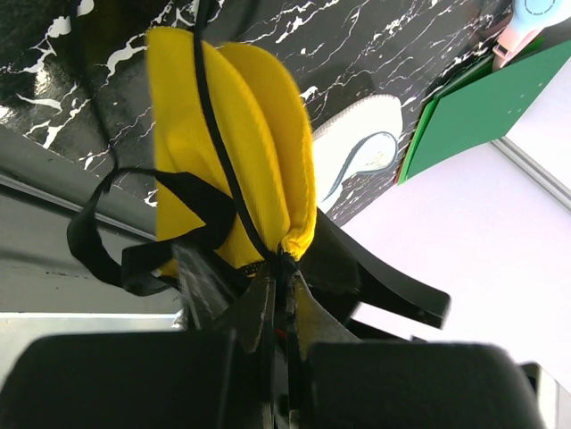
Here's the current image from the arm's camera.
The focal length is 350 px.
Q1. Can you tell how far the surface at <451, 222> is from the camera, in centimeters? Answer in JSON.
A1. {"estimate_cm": 90.7}

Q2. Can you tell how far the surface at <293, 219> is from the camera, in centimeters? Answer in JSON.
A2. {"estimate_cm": 14.2}

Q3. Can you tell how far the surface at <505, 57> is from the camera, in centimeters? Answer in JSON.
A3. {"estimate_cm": 52.7}

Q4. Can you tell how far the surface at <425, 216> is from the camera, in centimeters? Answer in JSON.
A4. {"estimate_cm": 92.3}

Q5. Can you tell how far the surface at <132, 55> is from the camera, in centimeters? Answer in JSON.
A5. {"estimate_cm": 21.0}

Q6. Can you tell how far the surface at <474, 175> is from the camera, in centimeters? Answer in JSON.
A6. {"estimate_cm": 92.7}

